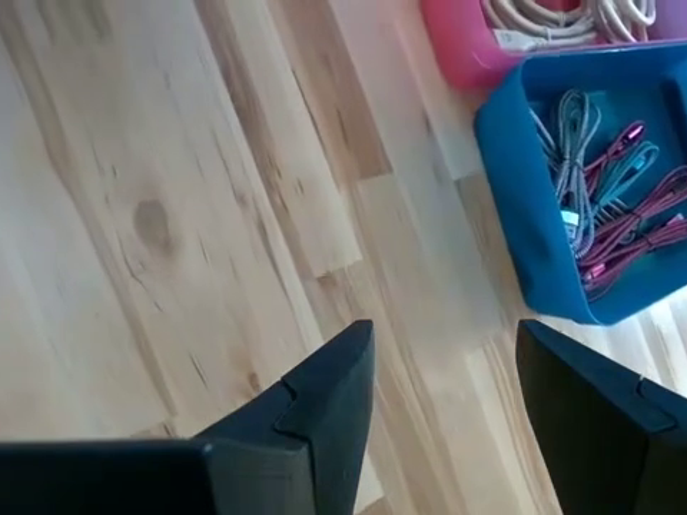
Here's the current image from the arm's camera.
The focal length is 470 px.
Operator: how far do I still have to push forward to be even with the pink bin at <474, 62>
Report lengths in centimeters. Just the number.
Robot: 24.9
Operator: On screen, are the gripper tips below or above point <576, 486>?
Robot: above
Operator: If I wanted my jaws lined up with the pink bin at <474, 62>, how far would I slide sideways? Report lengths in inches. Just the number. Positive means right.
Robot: +1.3
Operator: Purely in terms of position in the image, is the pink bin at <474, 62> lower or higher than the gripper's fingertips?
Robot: higher
